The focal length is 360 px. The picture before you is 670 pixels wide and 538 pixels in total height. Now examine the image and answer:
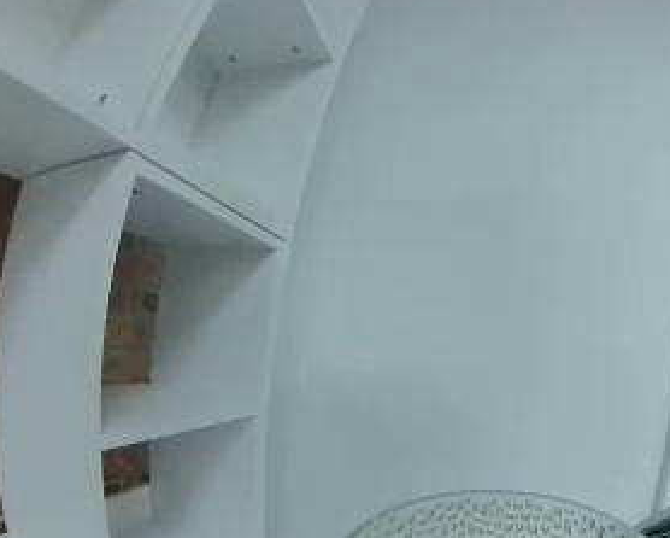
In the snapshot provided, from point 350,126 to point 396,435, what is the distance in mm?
640

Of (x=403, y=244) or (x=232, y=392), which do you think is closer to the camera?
(x=232, y=392)

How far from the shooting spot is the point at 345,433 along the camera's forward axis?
0.661m

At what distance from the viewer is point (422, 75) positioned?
804mm

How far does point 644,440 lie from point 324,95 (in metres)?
0.851

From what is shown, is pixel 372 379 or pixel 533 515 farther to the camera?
pixel 372 379

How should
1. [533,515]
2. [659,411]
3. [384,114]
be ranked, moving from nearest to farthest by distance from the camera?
[533,515]
[659,411]
[384,114]

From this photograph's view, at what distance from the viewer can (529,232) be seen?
2.079 ft

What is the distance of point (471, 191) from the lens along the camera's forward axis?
2.276 feet

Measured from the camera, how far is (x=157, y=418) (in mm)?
405

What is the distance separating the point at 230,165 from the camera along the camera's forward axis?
2.212 feet

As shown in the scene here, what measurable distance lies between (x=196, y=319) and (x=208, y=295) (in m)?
0.043

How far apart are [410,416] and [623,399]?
16.19 inches

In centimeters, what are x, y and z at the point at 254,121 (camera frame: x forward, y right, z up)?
(68.0, -14.5, 25.0)

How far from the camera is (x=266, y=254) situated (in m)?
0.592

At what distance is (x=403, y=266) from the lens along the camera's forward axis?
0.700 meters

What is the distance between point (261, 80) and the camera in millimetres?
700

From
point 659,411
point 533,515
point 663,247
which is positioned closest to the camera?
point 533,515

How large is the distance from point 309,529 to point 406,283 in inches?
20.88

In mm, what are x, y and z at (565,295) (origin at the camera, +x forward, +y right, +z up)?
(579, 408, -28)

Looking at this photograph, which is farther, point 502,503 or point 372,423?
point 372,423

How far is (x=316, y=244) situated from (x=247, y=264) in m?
0.202

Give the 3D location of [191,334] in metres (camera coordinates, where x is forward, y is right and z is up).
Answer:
(0.618, -0.233, -0.093)
